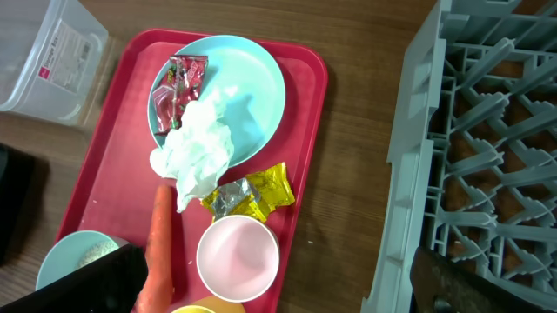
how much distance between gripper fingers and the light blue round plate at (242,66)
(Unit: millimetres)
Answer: roughly 327 mm
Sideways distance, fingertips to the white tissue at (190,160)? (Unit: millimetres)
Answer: left by 98 mm
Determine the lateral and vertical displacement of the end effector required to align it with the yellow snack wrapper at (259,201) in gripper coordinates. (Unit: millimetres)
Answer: left by 17 mm; down by 88 mm
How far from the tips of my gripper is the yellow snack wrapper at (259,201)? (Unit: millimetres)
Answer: roughly 189 mm
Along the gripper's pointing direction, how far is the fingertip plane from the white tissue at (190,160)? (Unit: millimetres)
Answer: roughly 215 mm
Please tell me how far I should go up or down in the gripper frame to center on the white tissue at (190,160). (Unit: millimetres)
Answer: down by 66 mm
